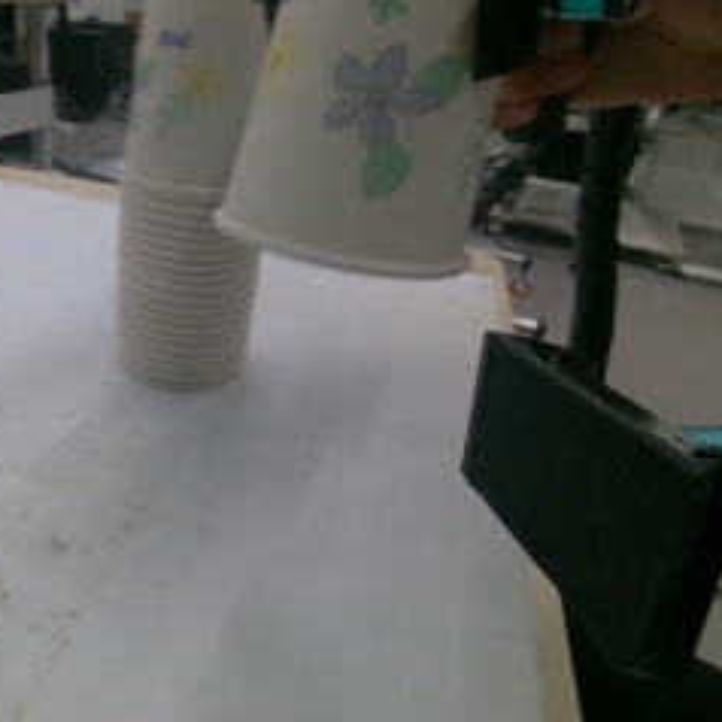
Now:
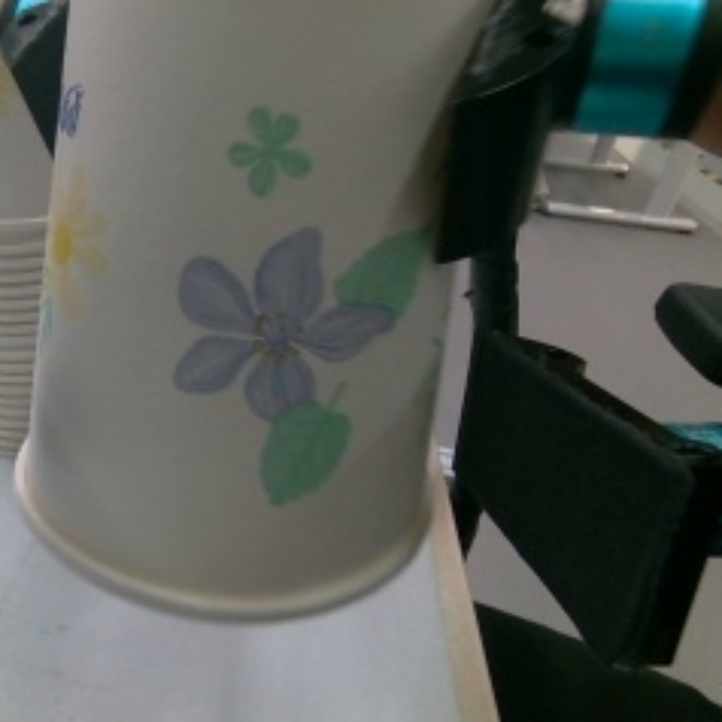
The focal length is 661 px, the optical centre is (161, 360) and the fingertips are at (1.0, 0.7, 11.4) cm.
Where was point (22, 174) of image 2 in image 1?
[215, 152]
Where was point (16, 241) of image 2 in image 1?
[204, 205]
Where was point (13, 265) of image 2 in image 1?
[205, 226]
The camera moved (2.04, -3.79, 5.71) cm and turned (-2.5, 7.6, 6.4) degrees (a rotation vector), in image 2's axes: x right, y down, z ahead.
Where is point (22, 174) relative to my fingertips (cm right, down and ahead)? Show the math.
In image 1: (215, 152)
Lens distortion: small
Corrected for the turn = (215, 152) rotated by (2.5, -7.6, -6.4) degrees = (102, 120)
Disparity in x = 102 - 22 = 80 px
Pixels from centre = 102 - 161 = -59 px
Depth = (focal length * move right - pixels from centre * move ahead) / disparity = (661 * 2.04 - (-59) * 5.71) / 80 = (1348.44 - (-336.89)) / 80 = 1685.33 / 80 = 21.1 cm
Right of the camera = (x - centre x) * depth / focal length = (22 - 161) * 21.1 / 661 = -4.4 cm
Down from the camera = (y - centre y) * depth / focal length = (174 - 360) * 21.1 / 661 = -5.9 cm
From the fingertips = (right, down, depth) - fingertips = (-4.4, -5.9, 21.1) - (1.0, 0.7, 11.4) = (-5.4, -6.6, 9.7) cm
Would closing now pinch that exact spot? no
